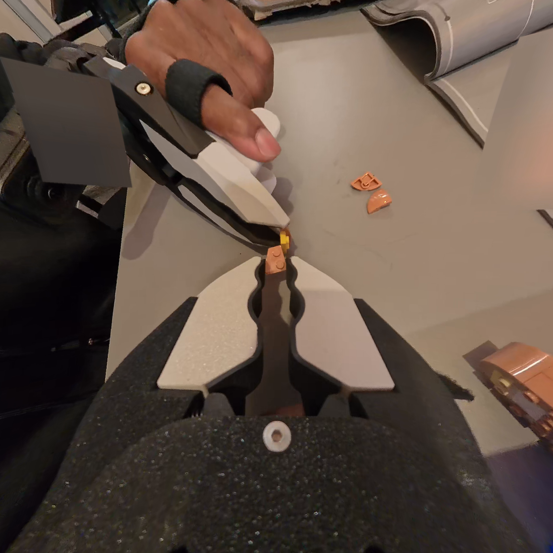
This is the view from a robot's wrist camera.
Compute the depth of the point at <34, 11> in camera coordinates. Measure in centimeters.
197.0
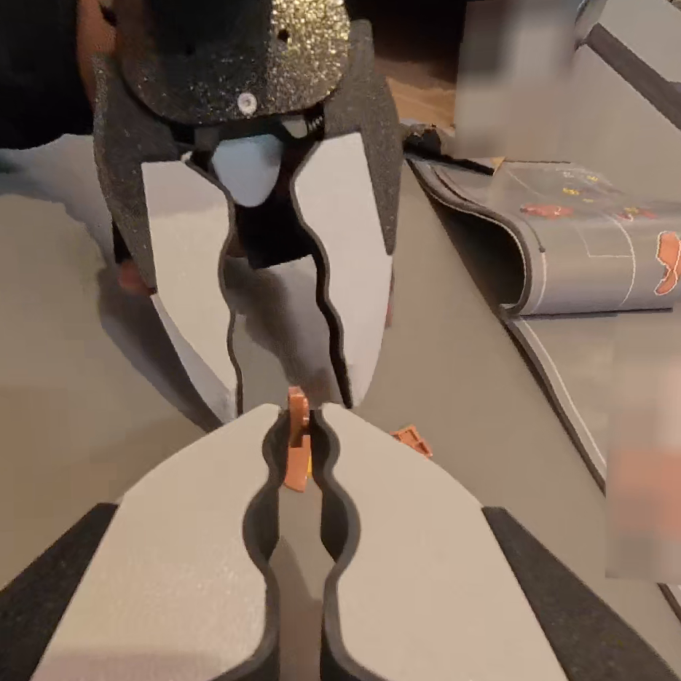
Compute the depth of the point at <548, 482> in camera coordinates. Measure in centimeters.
23.7
